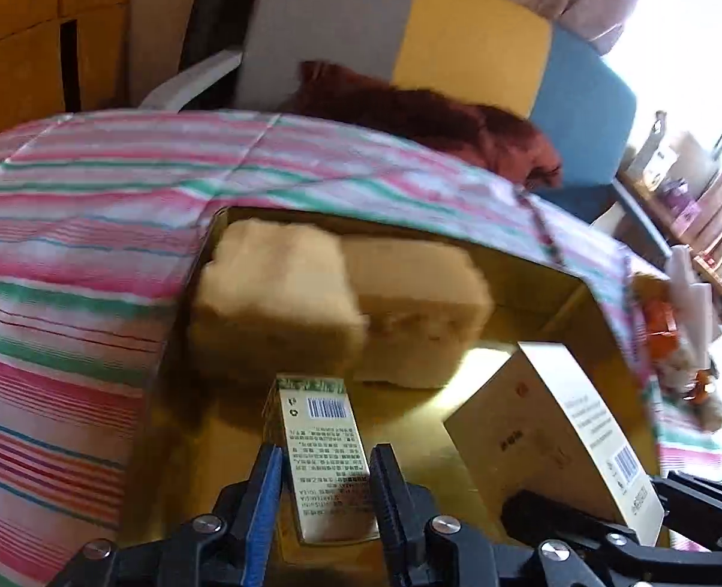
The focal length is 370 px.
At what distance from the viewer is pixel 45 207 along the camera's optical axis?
23.3 cm

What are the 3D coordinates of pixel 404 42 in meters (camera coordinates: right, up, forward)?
(0.121, 0.625, 0.755)

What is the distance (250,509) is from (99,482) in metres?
0.106

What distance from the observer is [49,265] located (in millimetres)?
195

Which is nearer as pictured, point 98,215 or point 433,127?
point 98,215

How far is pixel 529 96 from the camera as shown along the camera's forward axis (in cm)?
81.2

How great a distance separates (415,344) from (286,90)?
86.9 centimetres

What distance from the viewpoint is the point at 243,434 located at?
16.2cm

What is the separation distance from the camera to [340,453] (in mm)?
119

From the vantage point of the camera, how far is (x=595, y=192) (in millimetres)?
955

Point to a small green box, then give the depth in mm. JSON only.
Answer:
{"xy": [322, 454], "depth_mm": 117}

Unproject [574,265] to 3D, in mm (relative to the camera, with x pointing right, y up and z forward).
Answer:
(242, 41, 370)

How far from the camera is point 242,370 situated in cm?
16.0

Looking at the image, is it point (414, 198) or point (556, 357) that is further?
point (414, 198)

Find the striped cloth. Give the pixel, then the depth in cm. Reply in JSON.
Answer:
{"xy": [35, 273], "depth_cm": 18.7}

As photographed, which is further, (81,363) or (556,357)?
(81,363)

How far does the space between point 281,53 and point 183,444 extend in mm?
924

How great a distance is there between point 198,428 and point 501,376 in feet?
0.461

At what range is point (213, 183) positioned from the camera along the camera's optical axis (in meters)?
0.289
